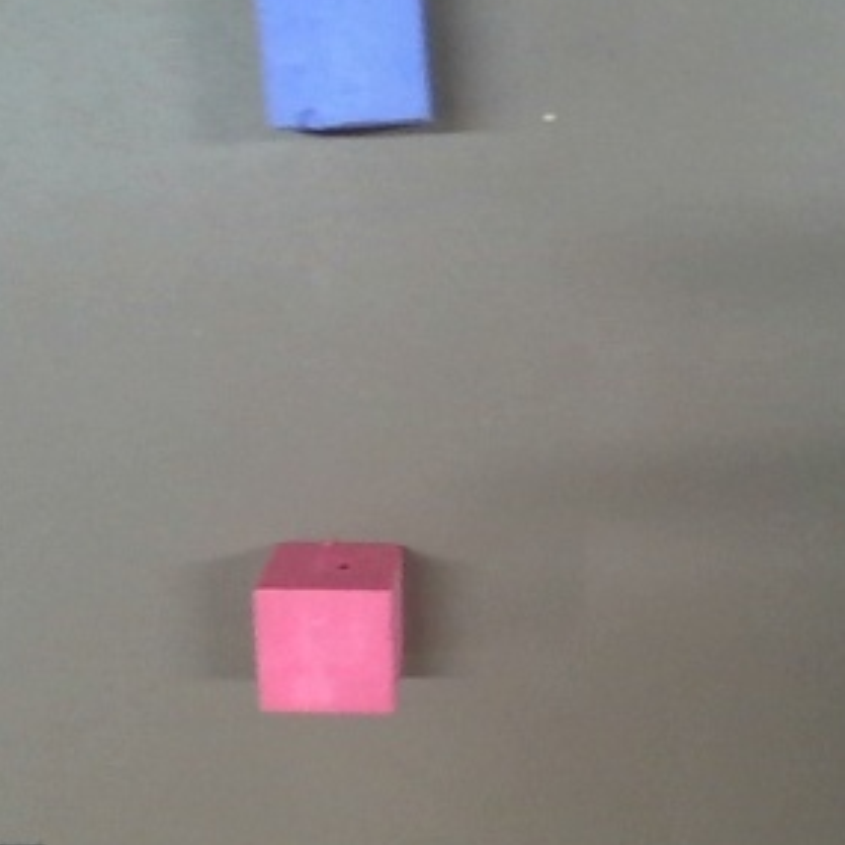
To grasp the pinkish-red cube near (324, 594), what opening width is needed? (in centimeters)
Answer: The span of the pinkish-red cube near (324, 594) from edge to edge is 6.4 cm.
Guess how far the purple-blue cube near (339, 22) is from the lens. (in centimeters)
Answer: From where the picture was taken, the purple-blue cube near (339, 22) is about 43.1 cm away.
